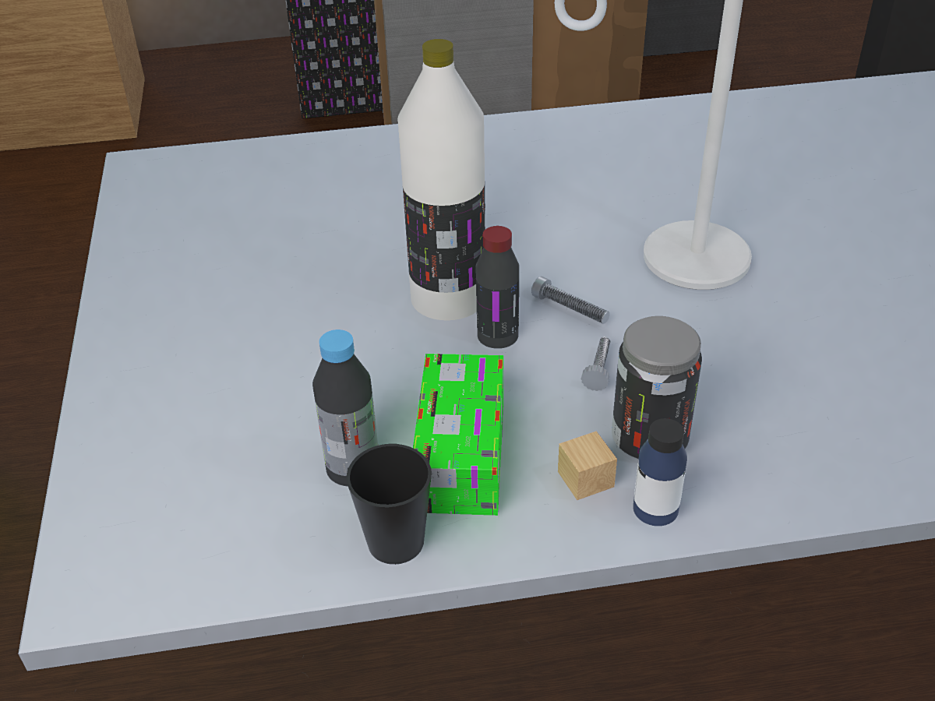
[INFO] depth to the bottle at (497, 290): 44.7 in
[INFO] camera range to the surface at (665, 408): 39.5 in
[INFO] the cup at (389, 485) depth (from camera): 38.6 in
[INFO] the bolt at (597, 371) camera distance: 43.9 in
